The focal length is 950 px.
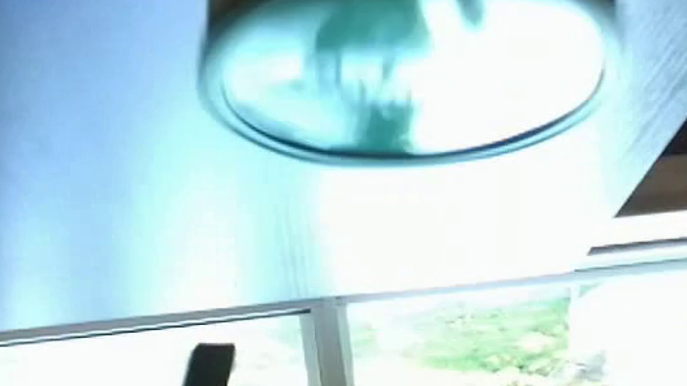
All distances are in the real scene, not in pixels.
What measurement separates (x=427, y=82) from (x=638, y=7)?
0.393 feet

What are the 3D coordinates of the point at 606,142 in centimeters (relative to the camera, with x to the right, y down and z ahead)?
(10.7, -2.0, 39.7)

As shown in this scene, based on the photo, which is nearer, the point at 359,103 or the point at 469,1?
the point at 469,1

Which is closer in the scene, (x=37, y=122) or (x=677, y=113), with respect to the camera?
(x=37, y=122)

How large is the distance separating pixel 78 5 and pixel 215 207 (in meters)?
0.158

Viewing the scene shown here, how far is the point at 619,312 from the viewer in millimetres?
1285

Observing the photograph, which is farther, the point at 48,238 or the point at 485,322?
the point at 485,322

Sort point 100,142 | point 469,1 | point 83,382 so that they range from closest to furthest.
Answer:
point 469,1, point 100,142, point 83,382

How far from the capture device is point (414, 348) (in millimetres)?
1252

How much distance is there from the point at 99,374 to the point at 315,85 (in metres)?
1.073

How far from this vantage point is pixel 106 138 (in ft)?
1.135

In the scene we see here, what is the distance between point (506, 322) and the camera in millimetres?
1274

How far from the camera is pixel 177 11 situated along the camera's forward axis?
27.8 centimetres

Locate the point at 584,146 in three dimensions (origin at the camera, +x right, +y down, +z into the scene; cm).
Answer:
(9.9, -1.9, 39.9)

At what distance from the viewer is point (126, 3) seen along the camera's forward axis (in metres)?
0.272

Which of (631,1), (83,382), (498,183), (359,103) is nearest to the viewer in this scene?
(359,103)

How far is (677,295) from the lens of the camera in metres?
1.293

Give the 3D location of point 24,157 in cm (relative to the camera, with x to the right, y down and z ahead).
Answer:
(-11.9, -1.3, 35.4)

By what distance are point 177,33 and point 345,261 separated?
23.5 centimetres

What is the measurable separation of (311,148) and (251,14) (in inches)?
2.24

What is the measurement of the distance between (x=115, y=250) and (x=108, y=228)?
0.103 feet

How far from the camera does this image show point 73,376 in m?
1.205

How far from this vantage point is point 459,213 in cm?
45.3
